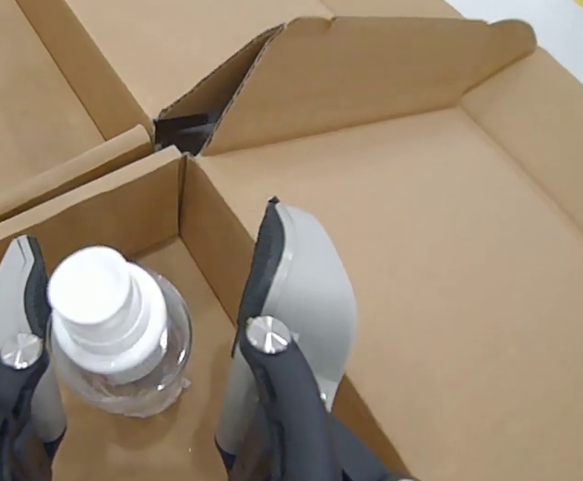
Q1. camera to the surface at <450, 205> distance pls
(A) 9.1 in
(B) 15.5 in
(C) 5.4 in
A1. A

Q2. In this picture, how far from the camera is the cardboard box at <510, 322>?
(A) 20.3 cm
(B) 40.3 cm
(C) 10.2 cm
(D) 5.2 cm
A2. A

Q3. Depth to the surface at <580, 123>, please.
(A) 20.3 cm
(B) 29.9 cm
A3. B

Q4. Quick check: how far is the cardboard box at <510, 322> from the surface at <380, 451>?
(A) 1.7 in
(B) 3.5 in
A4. B

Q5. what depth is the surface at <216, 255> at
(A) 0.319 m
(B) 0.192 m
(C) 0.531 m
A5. B

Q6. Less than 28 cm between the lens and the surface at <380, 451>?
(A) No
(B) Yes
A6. B

